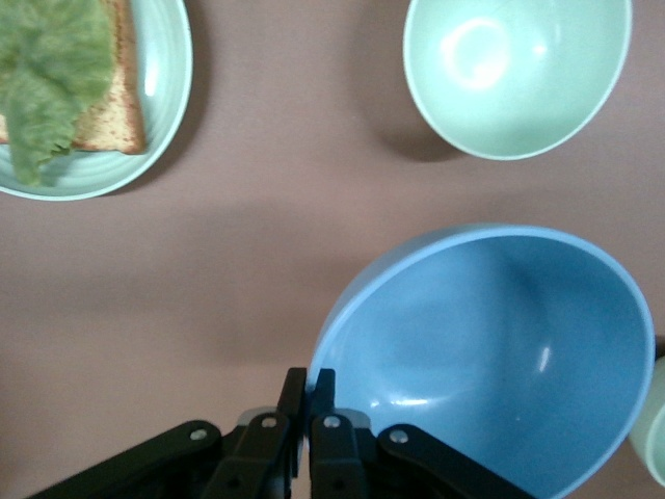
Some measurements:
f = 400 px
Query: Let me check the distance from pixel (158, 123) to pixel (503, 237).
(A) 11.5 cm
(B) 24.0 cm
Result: B
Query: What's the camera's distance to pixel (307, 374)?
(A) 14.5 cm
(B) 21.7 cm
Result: A
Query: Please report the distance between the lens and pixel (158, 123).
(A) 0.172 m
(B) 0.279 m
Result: B
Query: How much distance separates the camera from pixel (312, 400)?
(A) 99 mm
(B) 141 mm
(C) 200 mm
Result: B
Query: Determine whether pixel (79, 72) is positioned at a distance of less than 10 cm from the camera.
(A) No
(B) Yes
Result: A
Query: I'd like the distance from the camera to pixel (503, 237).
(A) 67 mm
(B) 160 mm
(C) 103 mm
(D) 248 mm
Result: B
